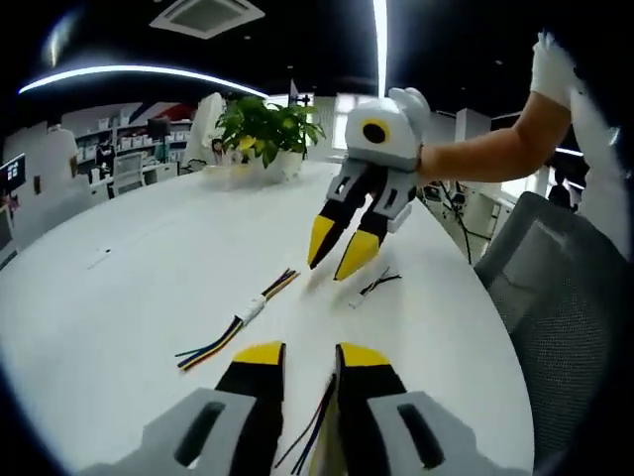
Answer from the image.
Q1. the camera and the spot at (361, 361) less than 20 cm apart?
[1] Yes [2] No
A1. 1

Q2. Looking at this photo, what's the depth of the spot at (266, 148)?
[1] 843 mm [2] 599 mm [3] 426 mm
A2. 2

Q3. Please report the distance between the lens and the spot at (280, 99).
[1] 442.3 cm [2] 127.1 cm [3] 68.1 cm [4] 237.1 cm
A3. 1

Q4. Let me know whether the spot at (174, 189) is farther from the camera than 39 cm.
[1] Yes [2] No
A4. 1

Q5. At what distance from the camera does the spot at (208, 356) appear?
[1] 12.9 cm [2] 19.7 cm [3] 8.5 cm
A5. 1

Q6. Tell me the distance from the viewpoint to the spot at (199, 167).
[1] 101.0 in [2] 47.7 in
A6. 2

